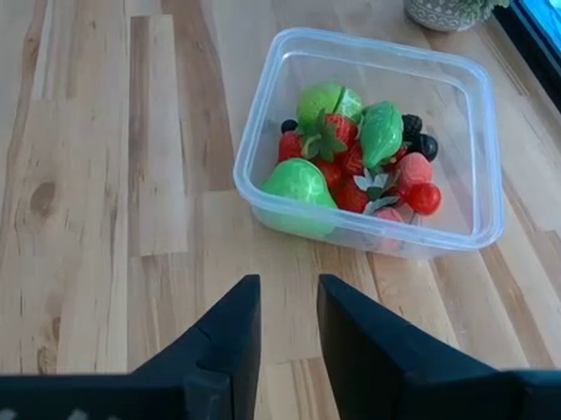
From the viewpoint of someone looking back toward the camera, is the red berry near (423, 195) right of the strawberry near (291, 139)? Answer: no
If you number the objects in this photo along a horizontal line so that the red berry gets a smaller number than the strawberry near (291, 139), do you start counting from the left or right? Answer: right
